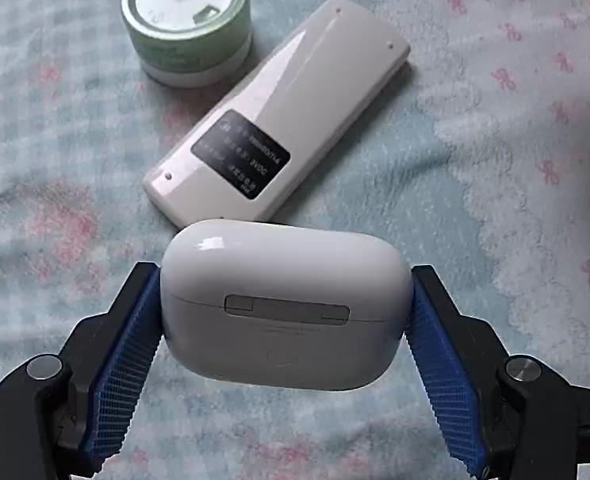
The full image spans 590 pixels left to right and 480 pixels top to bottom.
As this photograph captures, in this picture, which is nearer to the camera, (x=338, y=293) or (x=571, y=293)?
(x=338, y=293)

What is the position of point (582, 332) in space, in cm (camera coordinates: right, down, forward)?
(14.8, 5.4, 22.2)

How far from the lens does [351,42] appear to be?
24.4 cm

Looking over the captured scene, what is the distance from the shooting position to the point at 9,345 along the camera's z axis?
0.213m

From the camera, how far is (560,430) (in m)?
0.065

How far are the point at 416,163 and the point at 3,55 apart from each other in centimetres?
25.6

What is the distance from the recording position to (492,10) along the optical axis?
0.271 m

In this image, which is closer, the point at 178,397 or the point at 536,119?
the point at 178,397

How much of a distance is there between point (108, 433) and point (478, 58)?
27.1cm

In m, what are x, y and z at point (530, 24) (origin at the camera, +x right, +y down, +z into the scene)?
(0.154, -0.132, 0.266)

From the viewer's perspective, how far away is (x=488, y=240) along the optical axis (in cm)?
23.6

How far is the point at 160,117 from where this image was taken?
24.7 cm

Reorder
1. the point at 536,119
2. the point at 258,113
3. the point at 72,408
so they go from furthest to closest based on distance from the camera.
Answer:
1. the point at 536,119
2. the point at 258,113
3. the point at 72,408

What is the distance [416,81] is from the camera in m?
0.258

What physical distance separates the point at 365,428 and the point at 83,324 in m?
0.154

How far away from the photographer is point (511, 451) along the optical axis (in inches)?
2.62

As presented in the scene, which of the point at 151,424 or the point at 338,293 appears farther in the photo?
the point at 151,424

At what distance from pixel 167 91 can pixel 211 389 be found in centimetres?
15.7

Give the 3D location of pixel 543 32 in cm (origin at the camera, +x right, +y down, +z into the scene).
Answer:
(16.2, -12.6, 26.4)

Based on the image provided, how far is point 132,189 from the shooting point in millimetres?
235

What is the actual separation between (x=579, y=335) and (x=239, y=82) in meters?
0.228

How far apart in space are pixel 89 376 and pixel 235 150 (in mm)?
162

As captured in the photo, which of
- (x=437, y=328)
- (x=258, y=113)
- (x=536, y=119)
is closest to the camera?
(x=437, y=328)
